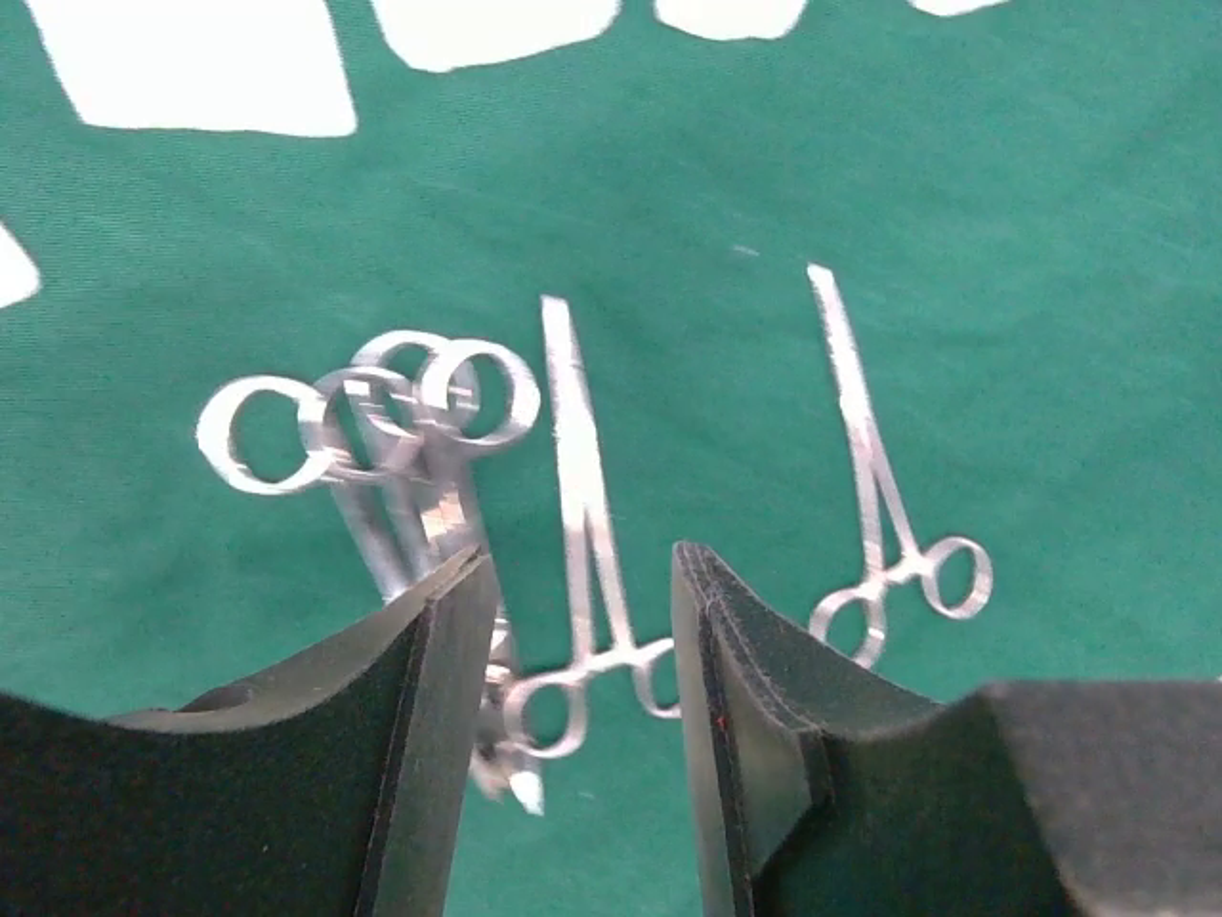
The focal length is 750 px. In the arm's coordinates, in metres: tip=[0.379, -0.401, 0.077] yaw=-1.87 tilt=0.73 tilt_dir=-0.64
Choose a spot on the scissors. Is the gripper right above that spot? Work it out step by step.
Scissors: pixel (579, 463)
Where the gripper would land: (531, 501)
Error right in the image ≈ 0.013 m
Error up in the image ≈ 0.010 m
Image right, in the arm's axes = (cos(yaw), sin(yaw)) = (cos(-1.87), sin(-1.87)) = (-0.295, -0.956)
Image up, in the arm's axes = (-sin(yaw), cos(yaw)) = (0.956, -0.295)
Move = error right × image right + error up × image up = 0.013 × (-0.295, -0.956) + 0.010 × (0.956, -0.295) = (0.006, -0.015) m
New position = tip + move = (0.379, -0.401) + (0.006, -0.015) = (0.385, -0.416) m
Length of the move = √(0.006² + (-0.015)²) = 0.016 m
Lined up (within 0.02 m)? 0.016 < 0.02, so yes
